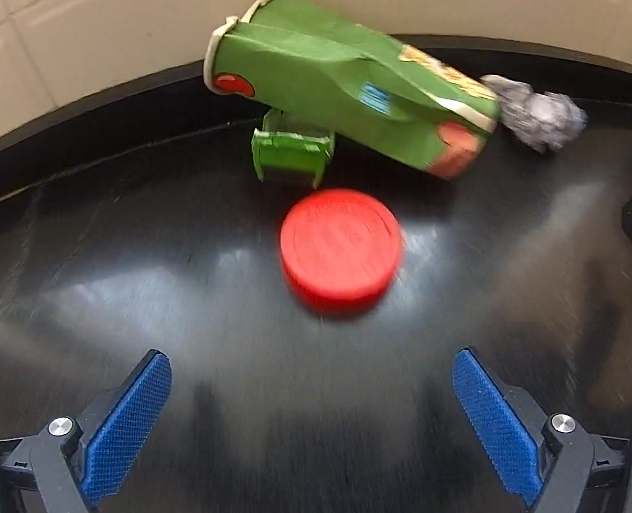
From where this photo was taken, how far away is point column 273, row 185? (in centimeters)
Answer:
Approximately 18 cm.
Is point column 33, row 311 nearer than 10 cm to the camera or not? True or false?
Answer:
False.
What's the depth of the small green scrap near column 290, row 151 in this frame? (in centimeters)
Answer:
Approximately 14 cm.
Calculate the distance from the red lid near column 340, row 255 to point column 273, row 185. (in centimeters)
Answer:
Approximately 6 cm.
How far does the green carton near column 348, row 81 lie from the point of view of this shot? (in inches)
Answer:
Approximately 5 in.
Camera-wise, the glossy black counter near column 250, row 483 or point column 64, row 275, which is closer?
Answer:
The glossy black counter near column 250, row 483.
